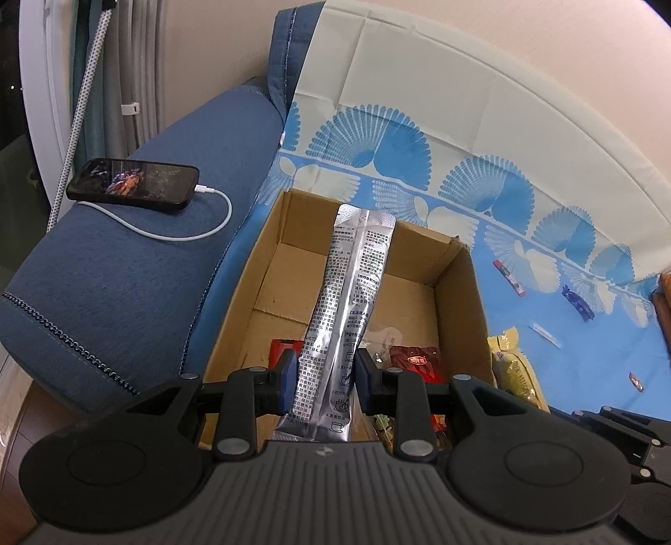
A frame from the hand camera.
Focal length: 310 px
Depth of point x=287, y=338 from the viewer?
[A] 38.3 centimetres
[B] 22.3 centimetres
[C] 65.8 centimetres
[A] 38.3 centimetres
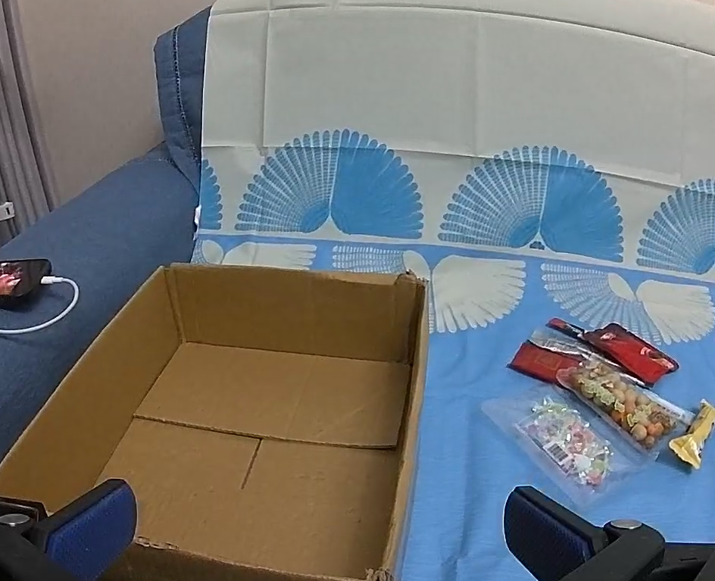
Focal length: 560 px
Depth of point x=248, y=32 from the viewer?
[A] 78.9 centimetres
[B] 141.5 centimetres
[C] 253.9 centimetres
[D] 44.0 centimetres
[A] 78.9 centimetres
